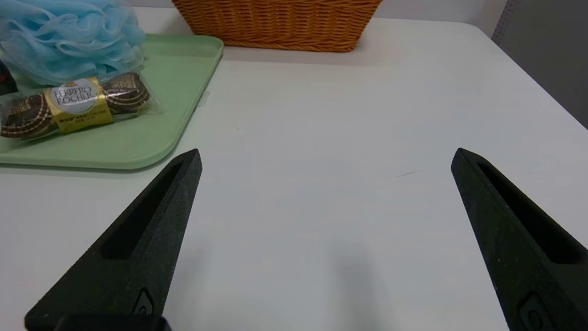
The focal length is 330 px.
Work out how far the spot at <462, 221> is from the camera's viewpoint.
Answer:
approximately 23.4cm
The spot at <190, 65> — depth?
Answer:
approximately 40.7cm
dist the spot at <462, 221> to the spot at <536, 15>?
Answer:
approximately 73.1cm
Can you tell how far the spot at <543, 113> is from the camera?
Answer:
approximately 35.0cm
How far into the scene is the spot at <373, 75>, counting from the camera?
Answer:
approximately 40.6cm
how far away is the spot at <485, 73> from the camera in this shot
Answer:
approximately 42.0cm
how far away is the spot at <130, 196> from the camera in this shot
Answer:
approximately 24.5cm
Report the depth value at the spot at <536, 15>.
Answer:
approximately 71.6cm
